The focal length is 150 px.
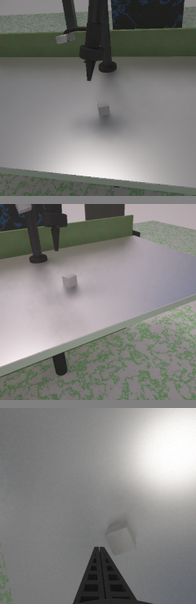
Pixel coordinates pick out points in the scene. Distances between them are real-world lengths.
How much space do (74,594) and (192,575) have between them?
24.5 cm

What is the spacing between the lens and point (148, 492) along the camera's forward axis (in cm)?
25.9

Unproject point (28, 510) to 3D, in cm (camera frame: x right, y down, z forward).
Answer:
(-15.2, 0.9, 31.8)

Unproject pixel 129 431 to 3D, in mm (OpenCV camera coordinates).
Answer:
(52, -124, 247)

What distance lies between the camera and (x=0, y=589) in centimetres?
164.6

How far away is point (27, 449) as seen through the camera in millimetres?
291

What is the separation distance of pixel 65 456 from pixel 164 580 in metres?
0.300

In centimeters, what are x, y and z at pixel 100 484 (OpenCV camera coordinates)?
(0.4, -4.1, 27.4)

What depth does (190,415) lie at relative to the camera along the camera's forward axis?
22.6cm

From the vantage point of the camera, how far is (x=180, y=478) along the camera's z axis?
0.245 metres

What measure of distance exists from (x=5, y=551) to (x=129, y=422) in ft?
1.280

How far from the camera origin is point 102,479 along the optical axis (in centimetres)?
27.1

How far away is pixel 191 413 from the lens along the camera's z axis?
0.738ft

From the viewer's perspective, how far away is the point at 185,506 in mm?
252

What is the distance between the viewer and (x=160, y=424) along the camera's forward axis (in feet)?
0.774

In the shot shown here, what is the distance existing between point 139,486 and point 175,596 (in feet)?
0.720

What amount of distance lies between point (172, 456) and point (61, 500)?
0.212m
